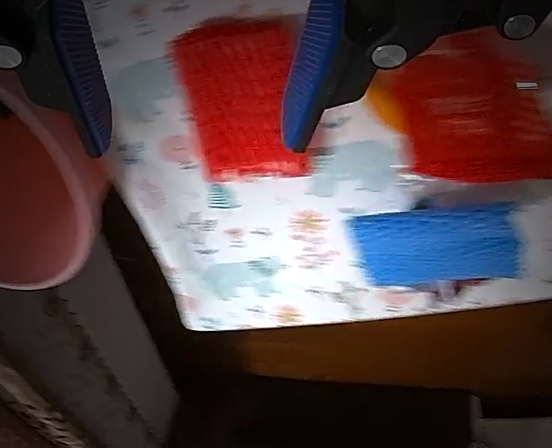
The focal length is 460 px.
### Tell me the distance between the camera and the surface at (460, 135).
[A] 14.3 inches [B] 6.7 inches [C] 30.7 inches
[B] 6.7 inches

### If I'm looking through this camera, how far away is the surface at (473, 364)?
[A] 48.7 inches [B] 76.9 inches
[A] 48.7 inches

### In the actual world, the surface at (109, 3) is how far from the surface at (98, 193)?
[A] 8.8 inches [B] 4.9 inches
[B] 4.9 inches

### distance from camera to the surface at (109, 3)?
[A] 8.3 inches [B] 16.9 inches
[A] 8.3 inches

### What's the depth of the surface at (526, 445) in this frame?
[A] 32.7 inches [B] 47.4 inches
[B] 47.4 inches

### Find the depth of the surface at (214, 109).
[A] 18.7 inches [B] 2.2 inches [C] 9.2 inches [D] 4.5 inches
[C] 9.2 inches

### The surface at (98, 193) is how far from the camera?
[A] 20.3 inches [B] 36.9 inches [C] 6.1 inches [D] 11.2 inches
[D] 11.2 inches

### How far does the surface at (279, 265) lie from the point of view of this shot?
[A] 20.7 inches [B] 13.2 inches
[B] 13.2 inches

